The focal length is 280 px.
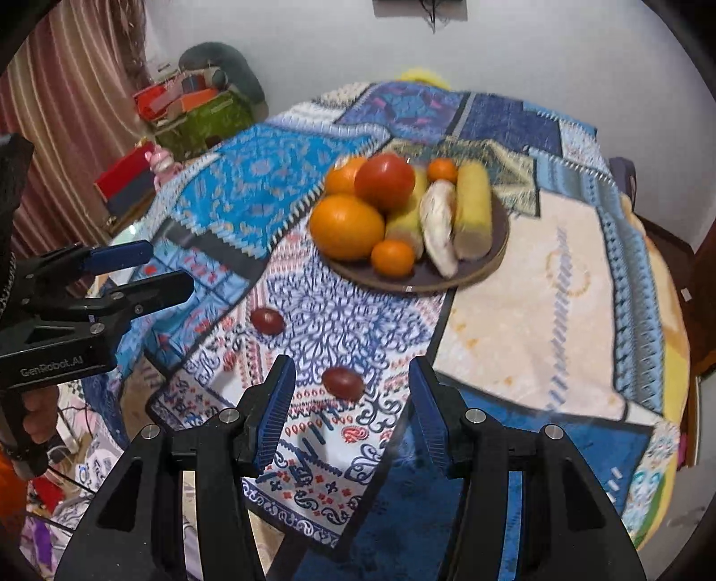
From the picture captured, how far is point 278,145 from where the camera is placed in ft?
1.238

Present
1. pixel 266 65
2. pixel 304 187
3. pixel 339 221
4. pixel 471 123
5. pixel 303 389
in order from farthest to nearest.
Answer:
pixel 266 65
pixel 471 123
pixel 304 187
pixel 339 221
pixel 303 389

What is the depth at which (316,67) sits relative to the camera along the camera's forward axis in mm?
1035

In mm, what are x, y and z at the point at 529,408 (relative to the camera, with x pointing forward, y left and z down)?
(148, -121, 76)

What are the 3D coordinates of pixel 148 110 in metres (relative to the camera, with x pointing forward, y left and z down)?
(0.944, 1.097, -1.013)

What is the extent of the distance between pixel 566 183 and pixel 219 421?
1.609 ft

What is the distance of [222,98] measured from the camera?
1.098m

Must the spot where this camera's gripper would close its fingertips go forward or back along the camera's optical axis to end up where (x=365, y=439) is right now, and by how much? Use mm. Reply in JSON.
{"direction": "forward", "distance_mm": 20}

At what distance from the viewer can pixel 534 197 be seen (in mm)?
278

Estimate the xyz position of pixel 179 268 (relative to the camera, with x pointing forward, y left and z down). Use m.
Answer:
(0.249, 0.177, -0.029)

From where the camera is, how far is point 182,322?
0.214 meters

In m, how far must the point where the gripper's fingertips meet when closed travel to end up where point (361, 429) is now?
0.051

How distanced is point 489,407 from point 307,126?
0.491 metres

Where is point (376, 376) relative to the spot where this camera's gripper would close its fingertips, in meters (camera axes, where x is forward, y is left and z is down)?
(0.045, -0.016, 0.016)

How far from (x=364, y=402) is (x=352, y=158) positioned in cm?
21.5

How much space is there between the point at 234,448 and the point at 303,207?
0.259 metres

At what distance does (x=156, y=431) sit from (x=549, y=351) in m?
0.237

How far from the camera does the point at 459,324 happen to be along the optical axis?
190 millimetres

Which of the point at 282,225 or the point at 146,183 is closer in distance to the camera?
the point at 282,225

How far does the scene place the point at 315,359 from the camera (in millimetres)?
188

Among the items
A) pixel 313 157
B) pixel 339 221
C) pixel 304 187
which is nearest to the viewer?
pixel 339 221

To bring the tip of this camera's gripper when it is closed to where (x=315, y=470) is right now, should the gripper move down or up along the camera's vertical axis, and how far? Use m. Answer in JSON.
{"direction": "down", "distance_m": 0.064}

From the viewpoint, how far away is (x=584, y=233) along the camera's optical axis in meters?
0.227

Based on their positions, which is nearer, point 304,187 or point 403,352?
point 403,352

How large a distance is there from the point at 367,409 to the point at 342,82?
146.3 cm

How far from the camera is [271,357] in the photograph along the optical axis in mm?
191

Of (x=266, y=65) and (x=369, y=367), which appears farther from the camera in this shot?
(x=266, y=65)
